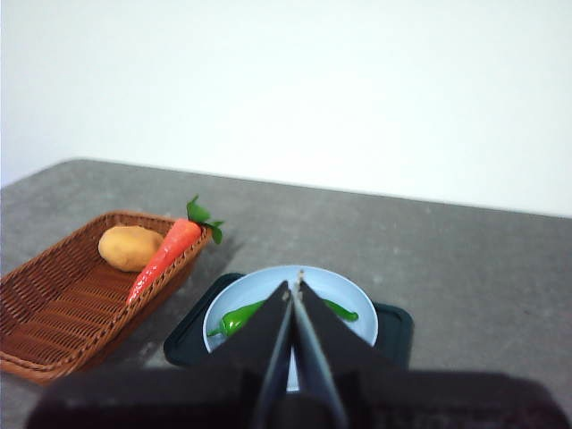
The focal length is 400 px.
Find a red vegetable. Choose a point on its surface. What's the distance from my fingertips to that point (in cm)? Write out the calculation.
Where the fingertips would meet: pixel (292, 290), depth ≈ 13.4 cm
Red vegetable: pixel (183, 232), depth ≈ 55.0 cm
Forward = object depth - fingertip depth = 55.0 - 13.4 = 41.6 cm
Right of the fingertips ≈ -14.9 cm
Down from the fingertips ≈ 0.1 cm
Distance = √(forward² + right² + down²) = √(41.6² + (-14.9)² + 0.1²) = 44.2 cm
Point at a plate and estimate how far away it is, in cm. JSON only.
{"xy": [253, 288], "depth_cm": 52.1}
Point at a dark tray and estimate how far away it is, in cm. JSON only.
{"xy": [183, 348], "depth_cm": 45.9}
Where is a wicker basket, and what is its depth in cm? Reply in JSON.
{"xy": [66, 315], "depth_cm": 50.0}
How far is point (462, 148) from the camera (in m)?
0.717
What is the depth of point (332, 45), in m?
0.707
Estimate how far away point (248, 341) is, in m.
0.089
